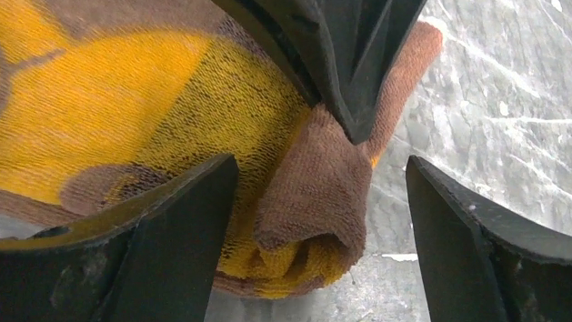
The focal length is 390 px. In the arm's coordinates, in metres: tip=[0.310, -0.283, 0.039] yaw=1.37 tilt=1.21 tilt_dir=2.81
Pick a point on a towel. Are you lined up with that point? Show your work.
Towel: at (116, 85)
Spot straight below the gripper: (320, 164)
Offset right in the picture ~ -0.077 m
Offset up in the picture ~ 0.027 m
Picture right, in the arm's axes = (cos(yaw), sin(yaw)) = (cos(1.37), sin(1.37)) = (0.199, 0.980)
Picture up, in the arm's axes = (-sin(yaw), cos(yaw)) = (-0.980, 0.199)
Move = offset right * picture right + offset up * picture up = -0.077 * (0.199, 0.980) + 0.027 * (-0.980, 0.199) = (-0.042, -0.070) m
Goal = tip + move = (0.310, -0.283) + (-0.042, -0.070) = (0.268, -0.353) m
Length of the move = sqrt((-0.042)**2 + (-0.070)**2) = 0.082 m
Lined up (within 0.02 m)? 0.082 >= 0.02, so no
